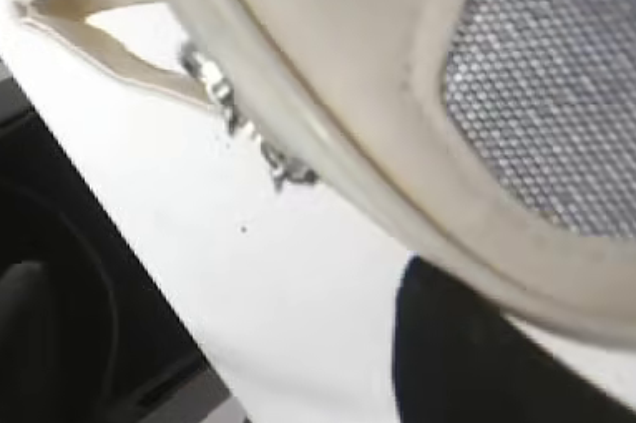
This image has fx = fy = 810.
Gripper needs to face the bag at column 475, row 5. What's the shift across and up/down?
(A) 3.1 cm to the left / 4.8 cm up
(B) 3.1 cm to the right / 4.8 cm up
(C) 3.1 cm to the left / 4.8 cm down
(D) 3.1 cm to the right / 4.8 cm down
B
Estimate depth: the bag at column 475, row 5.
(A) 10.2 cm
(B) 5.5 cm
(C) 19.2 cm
A
